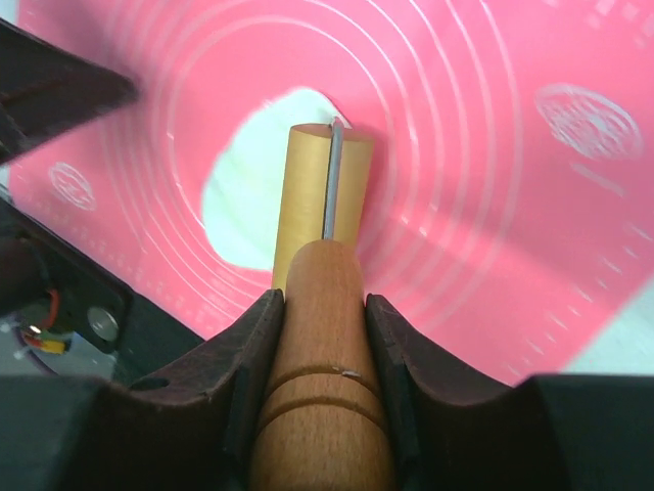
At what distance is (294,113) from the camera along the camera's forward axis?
24.2cm

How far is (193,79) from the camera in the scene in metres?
0.26

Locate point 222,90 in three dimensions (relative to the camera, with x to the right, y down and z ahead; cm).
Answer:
(-6.0, -8.9, 25.6)

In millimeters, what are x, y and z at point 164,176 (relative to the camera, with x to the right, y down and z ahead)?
(-108, -46, 295)

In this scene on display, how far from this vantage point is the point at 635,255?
20.1 centimetres

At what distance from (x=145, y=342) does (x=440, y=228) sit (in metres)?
0.26

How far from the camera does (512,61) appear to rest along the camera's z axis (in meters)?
0.19

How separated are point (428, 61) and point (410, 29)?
1.7cm

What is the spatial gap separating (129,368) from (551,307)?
1.093ft

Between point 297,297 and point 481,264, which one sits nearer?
point 297,297

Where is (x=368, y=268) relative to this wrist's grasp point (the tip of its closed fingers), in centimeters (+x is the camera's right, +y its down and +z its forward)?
(2.5, -0.5, 10.8)

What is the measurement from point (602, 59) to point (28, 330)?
18.17 inches

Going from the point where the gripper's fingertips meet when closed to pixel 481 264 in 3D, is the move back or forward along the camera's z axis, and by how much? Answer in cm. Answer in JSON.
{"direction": "forward", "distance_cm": 8.1}

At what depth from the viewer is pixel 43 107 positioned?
224 millimetres

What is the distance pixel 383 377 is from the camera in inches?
3.90

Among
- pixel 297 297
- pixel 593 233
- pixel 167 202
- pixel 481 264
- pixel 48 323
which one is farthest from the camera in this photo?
pixel 48 323

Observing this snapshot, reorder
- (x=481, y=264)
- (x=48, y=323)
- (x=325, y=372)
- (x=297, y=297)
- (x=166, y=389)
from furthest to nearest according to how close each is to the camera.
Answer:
(x=48, y=323) > (x=481, y=264) > (x=297, y=297) > (x=325, y=372) > (x=166, y=389)

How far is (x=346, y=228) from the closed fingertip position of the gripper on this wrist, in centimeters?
6.8

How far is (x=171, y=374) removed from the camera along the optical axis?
3.03 inches

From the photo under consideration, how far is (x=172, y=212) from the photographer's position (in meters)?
0.30

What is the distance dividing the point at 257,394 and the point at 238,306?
0.21 m

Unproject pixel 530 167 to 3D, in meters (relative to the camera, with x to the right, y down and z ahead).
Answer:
(0.095, -0.037, 0.206)

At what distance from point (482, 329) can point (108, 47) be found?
0.924ft

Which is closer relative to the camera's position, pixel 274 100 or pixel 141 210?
pixel 274 100

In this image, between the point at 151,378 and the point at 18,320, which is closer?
the point at 151,378

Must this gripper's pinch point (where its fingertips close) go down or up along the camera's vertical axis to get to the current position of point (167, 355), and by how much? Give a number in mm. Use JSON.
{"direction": "down", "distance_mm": 70}

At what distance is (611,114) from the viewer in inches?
7.31
